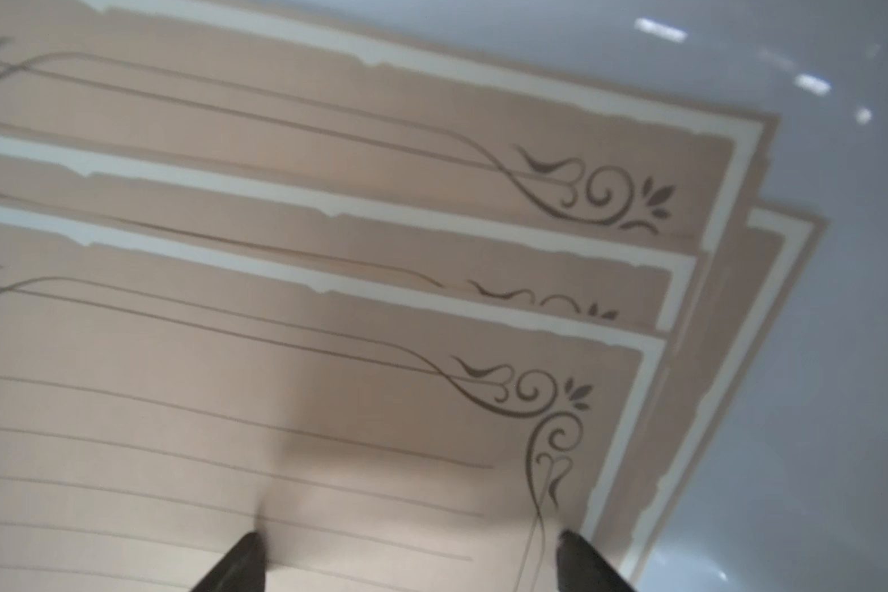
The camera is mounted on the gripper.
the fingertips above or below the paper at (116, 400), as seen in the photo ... below
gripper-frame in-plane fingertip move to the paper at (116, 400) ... left: 2.6 in, then up: 1.4 in
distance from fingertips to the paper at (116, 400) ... 3.0 in
